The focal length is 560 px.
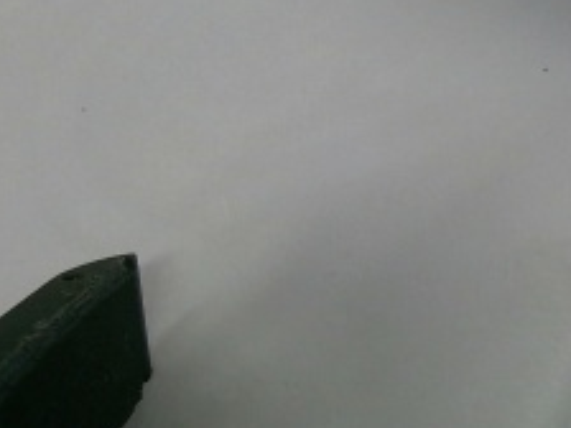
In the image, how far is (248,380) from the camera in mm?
100

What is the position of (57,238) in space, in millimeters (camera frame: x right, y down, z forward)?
(-46, 5, 119)

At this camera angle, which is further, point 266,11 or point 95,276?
point 266,11

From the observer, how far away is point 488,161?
11.5 centimetres

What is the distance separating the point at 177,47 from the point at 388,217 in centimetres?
6.9

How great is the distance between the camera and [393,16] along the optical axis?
0.138m

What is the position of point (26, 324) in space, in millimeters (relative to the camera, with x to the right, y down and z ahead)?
(-30, 13, 68)

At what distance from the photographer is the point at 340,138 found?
12.2cm

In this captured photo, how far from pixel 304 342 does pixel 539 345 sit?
1.71 inches

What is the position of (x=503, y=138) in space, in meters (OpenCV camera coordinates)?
(0.048, -0.017, 0.118)

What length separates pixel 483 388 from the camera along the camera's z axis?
0.094 m

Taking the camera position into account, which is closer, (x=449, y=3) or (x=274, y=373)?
(x=274, y=373)

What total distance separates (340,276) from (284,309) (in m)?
0.013

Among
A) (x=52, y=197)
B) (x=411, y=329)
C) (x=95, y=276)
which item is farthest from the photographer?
(x=52, y=197)

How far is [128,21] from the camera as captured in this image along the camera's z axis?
0.147 meters

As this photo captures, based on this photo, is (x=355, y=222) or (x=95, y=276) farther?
(x=355, y=222)

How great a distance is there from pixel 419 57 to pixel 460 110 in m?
0.018

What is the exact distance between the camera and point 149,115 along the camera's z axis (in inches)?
5.18

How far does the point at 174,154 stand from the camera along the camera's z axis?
0.126m

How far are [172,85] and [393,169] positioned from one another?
0.056 m

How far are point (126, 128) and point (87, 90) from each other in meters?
0.016

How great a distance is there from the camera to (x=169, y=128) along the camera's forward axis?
0.129 metres

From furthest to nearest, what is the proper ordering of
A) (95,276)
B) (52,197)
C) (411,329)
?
(52,197)
(411,329)
(95,276)
